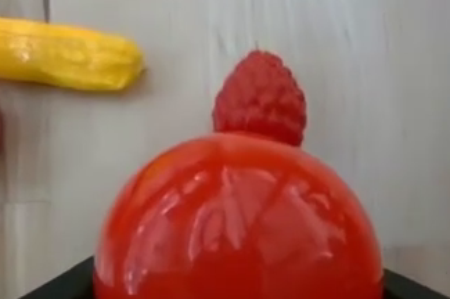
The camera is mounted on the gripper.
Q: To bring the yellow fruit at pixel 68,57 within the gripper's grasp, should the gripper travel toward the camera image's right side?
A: No.
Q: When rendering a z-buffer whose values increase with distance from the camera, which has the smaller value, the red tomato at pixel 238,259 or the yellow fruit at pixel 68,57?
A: The red tomato.
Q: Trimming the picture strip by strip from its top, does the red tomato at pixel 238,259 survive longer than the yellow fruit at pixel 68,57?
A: Yes.
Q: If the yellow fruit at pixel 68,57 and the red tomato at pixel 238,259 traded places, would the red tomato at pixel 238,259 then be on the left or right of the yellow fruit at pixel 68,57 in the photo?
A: Left.
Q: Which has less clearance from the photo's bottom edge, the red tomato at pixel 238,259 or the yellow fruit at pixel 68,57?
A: The red tomato.
